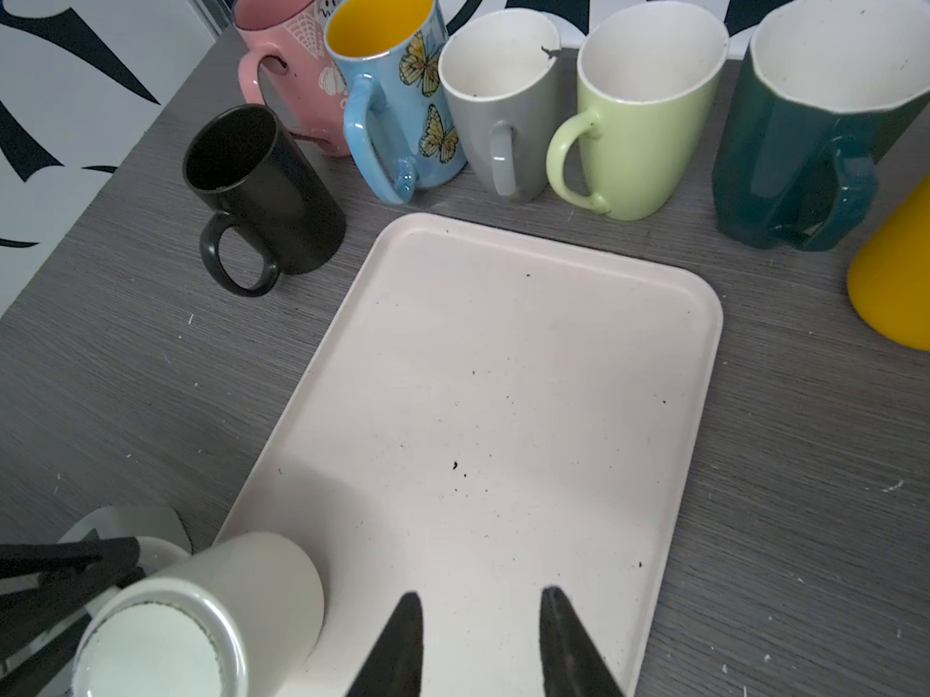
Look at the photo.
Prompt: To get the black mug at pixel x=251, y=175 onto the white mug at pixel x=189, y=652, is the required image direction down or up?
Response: Down

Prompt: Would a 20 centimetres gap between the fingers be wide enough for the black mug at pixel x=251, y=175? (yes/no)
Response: Yes

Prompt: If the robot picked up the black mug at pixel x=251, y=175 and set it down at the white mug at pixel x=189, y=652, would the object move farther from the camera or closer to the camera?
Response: Closer

